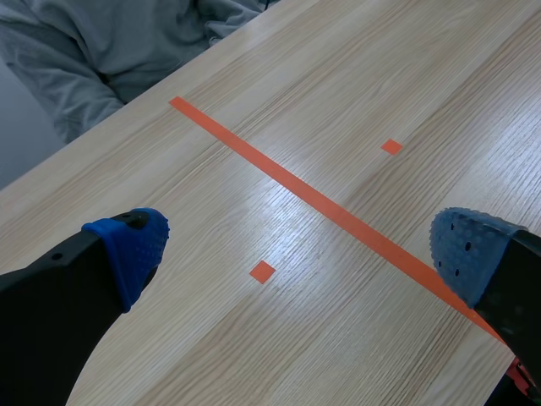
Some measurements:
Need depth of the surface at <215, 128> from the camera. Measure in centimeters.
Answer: Close to 47.9 centimeters.
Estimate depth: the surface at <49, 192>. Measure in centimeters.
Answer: About 47.1 centimeters from the camera.
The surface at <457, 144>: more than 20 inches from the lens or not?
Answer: No.
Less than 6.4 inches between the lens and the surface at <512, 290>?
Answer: Yes.
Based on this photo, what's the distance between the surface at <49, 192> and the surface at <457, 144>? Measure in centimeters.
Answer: It's about 54.6 centimeters.
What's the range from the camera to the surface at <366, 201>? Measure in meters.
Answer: The depth is 0.368 meters.
